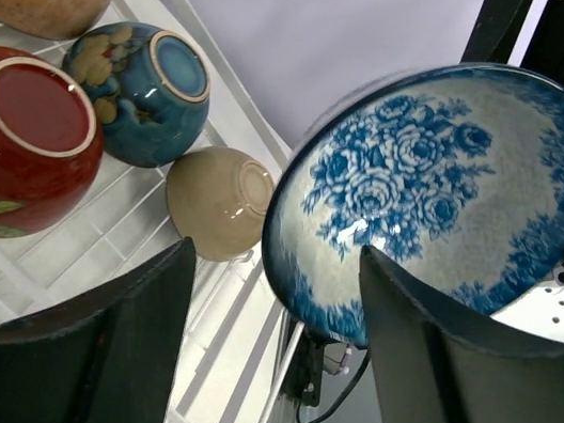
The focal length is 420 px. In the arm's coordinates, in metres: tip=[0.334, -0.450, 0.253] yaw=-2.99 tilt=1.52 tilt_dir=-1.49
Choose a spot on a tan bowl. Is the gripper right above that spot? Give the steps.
Tan bowl: pixel (220, 189)
Going straight down, the gripper lands at: (269, 254)
Gap right in the picture ≈ 0.088 m, after correcting for the viewing angle (in raw pixels, the point is left of the landing spot)
Gap up in the picture ≈ 0.140 m
Picture right, in the arm's axes = (cos(yaw), sin(yaw)) = (cos(-2.99), sin(-2.99)) = (-0.989, -0.151)
Picture up, in the arm's axes = (-sin(yaw), cos(yaw)) = (0.151, -0.989)
Move = gap right * picture right + gap up * picture up = 0.088 * (-0.989, -0.151) + 0.140 * (0.151, -0.989) = (-0.066, -0.152) m
Goal = tip + move = (0.334, -0.450) + (-0.066, -0.152) = (0.268, -0.602) m
Length of the move = sqrt((-0.066)^2 + (-0.152)^2) = 0.166 m
Lined up (within 0.02 m)? 0.166 >= 0.02, so no
